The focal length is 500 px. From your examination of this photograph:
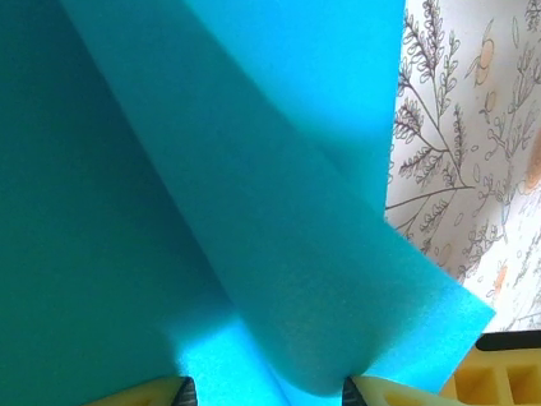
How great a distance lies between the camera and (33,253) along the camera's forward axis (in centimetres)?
6.3

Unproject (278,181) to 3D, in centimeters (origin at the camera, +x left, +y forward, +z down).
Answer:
(-0.1, 8.1, -0.3)

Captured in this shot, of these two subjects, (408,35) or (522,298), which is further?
(522,298)

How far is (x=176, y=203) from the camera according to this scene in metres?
0.08

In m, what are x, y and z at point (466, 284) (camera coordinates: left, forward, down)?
(-0.084, 0.213, 0.035)

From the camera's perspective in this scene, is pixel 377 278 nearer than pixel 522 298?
Yes

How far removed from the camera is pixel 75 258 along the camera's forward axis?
0.07 m

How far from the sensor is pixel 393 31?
0.332ft

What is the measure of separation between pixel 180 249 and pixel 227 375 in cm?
3.4

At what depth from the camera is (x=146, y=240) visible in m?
0.07

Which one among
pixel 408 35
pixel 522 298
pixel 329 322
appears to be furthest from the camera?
pixel 522 298

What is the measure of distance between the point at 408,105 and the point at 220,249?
0.07 meters

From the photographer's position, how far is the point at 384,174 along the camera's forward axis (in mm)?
120

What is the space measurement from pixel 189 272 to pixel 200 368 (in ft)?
0.07

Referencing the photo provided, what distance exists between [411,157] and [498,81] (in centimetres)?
5.6

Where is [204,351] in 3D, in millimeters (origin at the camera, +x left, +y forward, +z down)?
(12, 91, 28)

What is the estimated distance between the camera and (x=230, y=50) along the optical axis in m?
0.07

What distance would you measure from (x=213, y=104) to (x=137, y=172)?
15 millimetres

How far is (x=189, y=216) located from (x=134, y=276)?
0.01 metres

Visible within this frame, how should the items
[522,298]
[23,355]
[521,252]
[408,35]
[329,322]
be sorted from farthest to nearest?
[522,298] → [521,252] → [408,35] → [329,322] → [23,355]

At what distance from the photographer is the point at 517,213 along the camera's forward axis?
9.45 inches

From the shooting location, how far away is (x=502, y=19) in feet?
0.50

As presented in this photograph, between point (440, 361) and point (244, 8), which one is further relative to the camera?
point (440, 361)
